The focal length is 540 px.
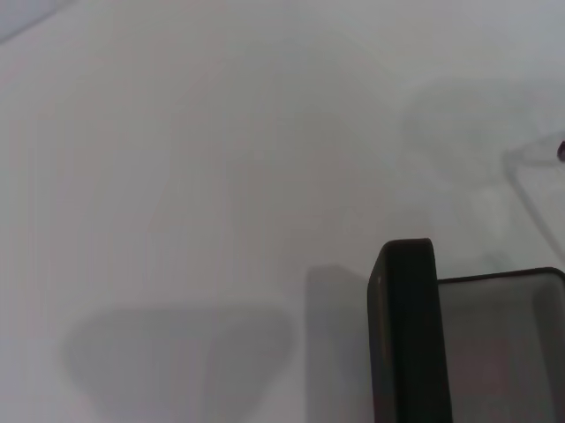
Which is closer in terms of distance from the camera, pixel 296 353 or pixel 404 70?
pixel 296 353

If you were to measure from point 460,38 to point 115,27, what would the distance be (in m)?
0.195

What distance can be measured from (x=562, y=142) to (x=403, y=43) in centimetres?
9.6

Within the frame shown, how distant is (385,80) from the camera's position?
0.934ft

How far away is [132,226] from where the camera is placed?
0.268 metres

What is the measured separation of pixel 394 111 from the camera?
0.277 m

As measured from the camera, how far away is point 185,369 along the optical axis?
0.240 m

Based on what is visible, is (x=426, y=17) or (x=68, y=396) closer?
(x=68, y=396)

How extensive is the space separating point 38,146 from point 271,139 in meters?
0.126

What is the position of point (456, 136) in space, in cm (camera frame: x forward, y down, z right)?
(26.9, -3.9, 8.9)

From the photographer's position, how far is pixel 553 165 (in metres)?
0.258

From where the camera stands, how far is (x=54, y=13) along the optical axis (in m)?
0.326

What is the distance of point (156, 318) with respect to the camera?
250 mm

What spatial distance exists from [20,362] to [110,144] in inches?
4.57

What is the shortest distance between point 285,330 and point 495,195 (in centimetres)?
11.7

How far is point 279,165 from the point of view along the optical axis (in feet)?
0.894

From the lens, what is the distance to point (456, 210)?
0.254m

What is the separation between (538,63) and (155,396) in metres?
0.248

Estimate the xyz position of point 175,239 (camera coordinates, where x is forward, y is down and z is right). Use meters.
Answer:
(0.263, 0.012, -0.050)

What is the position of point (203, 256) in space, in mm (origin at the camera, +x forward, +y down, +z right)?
(259, 20, -35)
